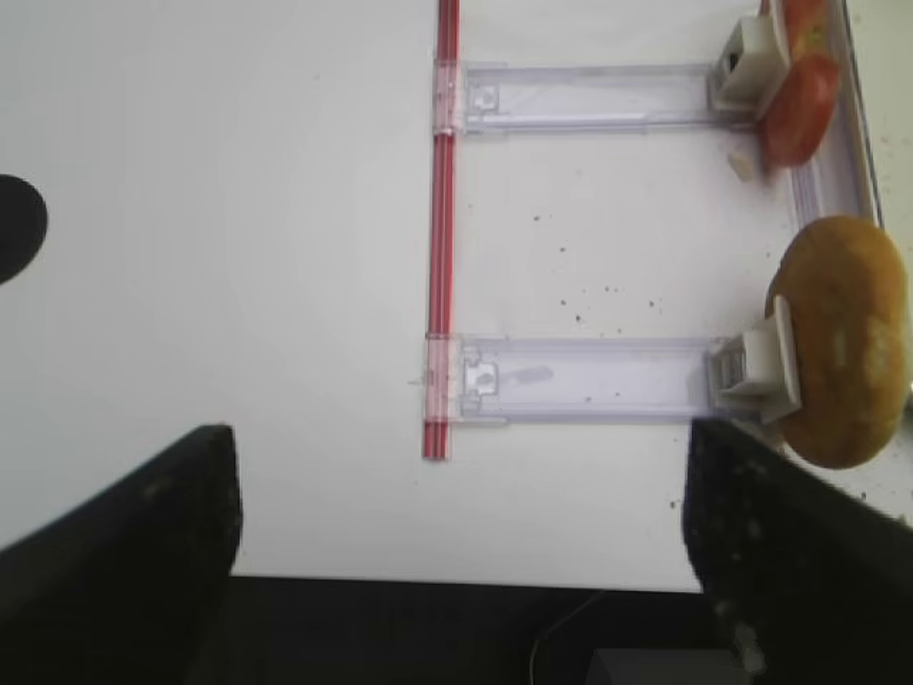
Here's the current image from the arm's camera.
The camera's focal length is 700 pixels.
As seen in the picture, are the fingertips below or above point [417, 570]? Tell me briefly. In the picture, the fingertips are above point [417, 570].
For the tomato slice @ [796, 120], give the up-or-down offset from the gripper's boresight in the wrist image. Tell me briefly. Around 3.7 cm up, I think.
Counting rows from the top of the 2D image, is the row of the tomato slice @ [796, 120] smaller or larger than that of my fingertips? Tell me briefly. The row number is smaller for the tomato slice @ [796, 120].
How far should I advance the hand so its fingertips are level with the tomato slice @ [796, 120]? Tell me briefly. Estimated 19.0 cm.
